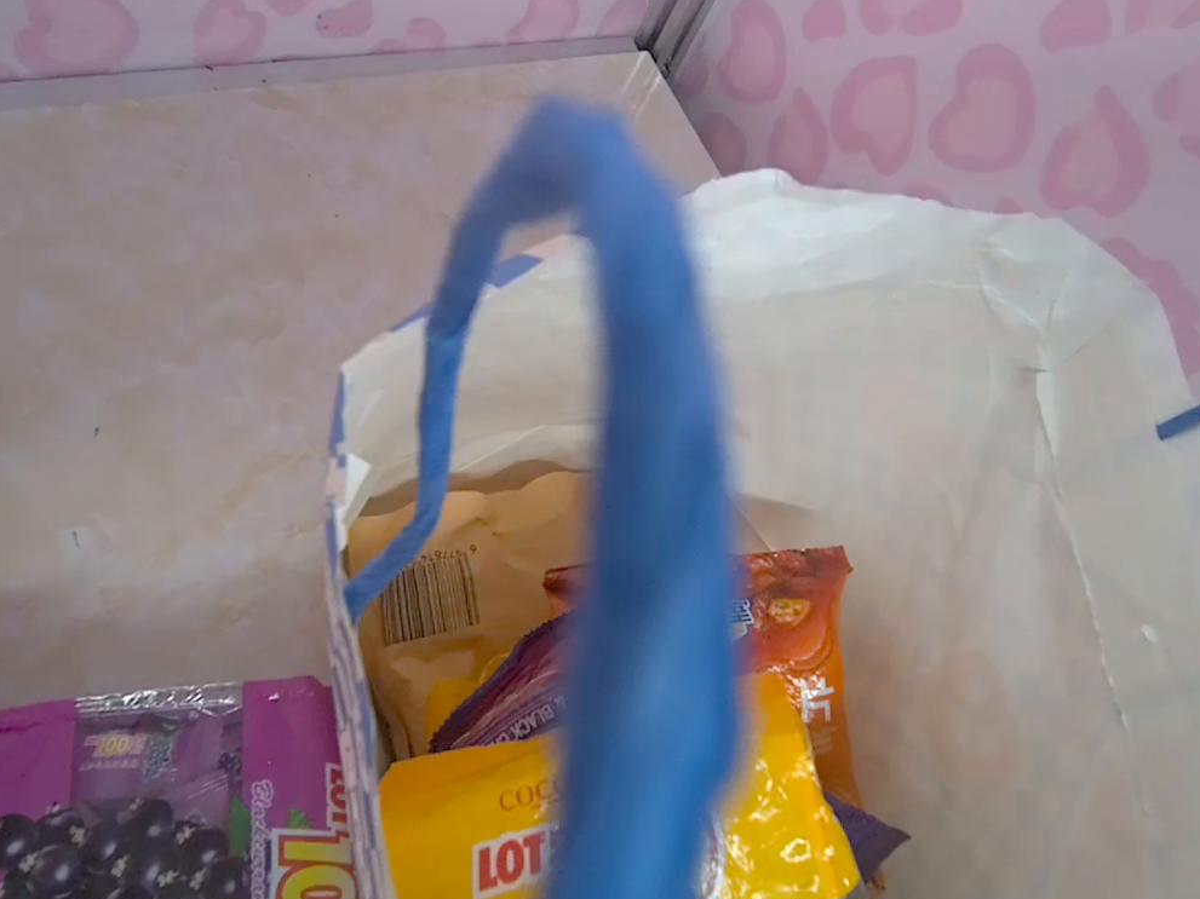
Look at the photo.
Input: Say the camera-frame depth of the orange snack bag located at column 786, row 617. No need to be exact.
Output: Approximately 33 centimetres.
